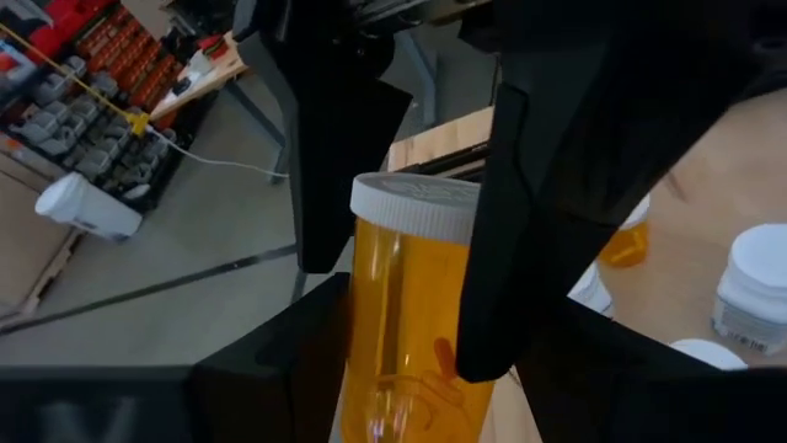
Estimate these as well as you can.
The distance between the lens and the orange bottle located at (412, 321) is 0.08m.
